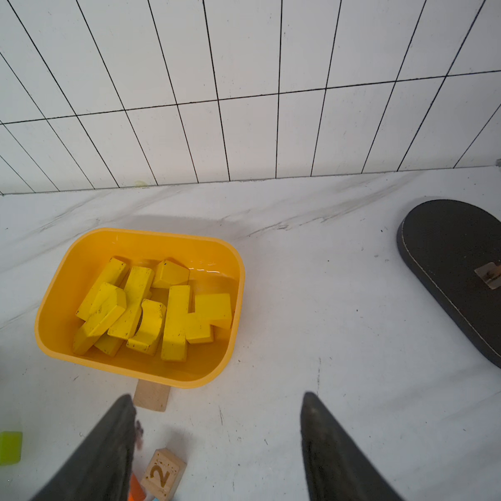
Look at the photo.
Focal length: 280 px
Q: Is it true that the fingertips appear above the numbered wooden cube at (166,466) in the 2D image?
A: Yes.
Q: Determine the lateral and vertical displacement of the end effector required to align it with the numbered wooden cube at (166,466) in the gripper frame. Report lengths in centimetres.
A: 4.9 cm to the left, 21.5 cm down.
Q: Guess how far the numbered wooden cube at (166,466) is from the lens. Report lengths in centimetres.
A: About 27.7 cm.
